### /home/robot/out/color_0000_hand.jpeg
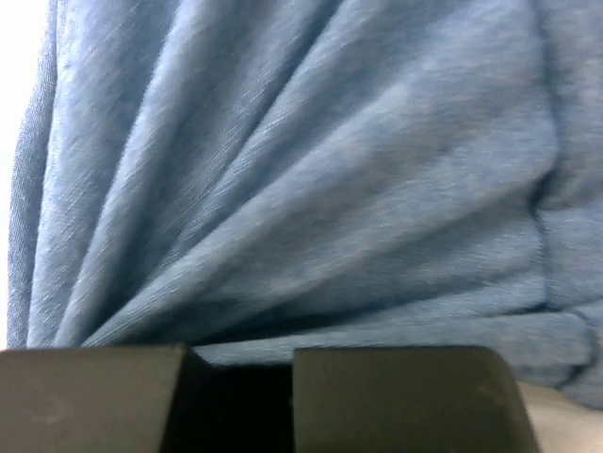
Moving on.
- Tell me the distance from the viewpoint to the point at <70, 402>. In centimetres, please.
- about 3.0 cm
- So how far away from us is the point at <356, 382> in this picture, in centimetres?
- about 3.1 cm
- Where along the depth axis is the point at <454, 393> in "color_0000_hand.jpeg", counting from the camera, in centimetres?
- about 3.0 cm
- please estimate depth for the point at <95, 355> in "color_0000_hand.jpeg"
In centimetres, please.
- about 3.3 cm
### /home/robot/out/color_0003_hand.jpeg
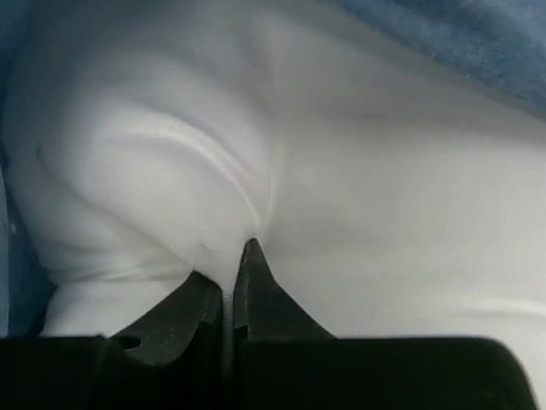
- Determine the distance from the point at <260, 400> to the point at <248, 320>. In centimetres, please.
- about 5.4 cm
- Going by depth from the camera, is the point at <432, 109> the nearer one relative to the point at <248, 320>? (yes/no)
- no
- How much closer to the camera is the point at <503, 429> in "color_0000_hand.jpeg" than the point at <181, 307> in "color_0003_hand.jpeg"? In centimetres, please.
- 6.6 cm
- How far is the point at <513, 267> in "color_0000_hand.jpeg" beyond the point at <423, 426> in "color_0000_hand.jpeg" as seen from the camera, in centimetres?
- about 4.8 cm
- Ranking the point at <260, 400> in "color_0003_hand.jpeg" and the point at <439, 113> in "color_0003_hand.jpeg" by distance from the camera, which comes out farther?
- the point at <439, 113> in "color_0003_hand.jpeg"
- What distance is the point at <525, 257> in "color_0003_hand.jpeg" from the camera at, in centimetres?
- about 18.5 cm
